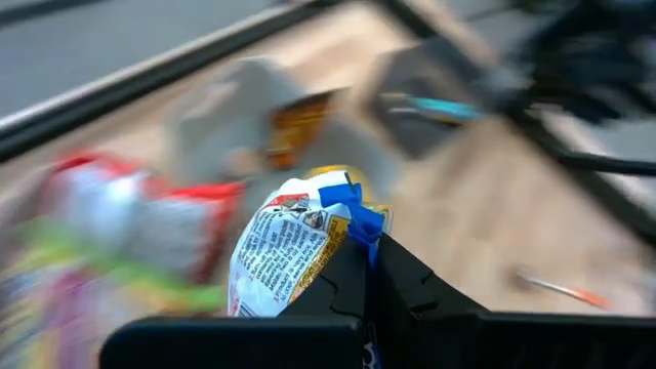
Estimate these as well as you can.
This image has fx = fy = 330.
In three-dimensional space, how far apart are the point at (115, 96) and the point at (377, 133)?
318 millimetres
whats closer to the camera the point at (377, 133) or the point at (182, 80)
The point at (182, 80)
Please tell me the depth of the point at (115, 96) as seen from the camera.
335 millimetres
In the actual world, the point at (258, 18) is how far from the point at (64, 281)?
415 millimetres
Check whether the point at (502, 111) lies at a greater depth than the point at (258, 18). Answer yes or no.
Yes
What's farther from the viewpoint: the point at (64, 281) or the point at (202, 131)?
The point at (202, 131)
